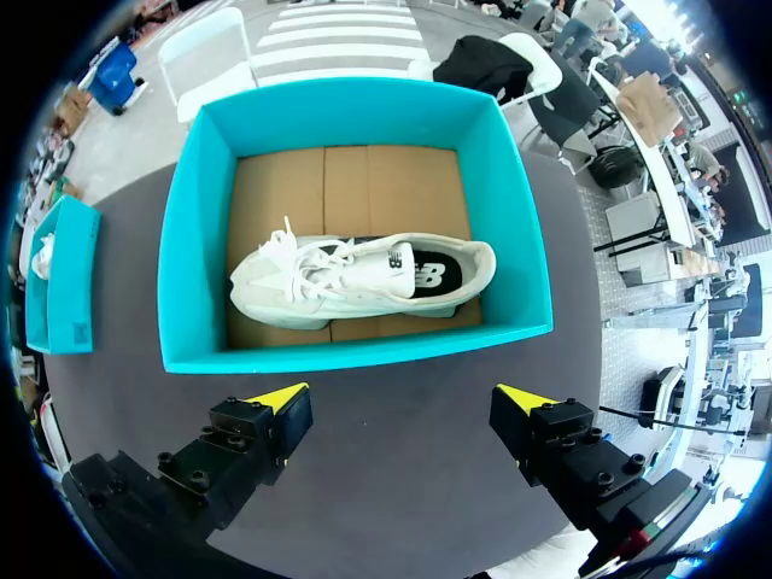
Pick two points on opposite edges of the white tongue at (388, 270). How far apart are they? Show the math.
Physical span: about 6.5 cm
Edges: (343, 270), (414, 270)
Span in the image = 414 - 343 = 71 px
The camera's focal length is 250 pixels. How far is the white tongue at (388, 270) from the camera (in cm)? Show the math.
Distance from the camera = focal length * physical span / span in the image = 250 * 6.5 / 71 = 22.9 cm
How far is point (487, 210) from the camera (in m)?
0.310
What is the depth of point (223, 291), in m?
0.273
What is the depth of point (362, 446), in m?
0.306
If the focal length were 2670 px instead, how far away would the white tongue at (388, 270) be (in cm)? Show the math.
Distance from the camera = focal length * physical span / span in the image = 2670 * 6.5 / 71 = 244.4 cm
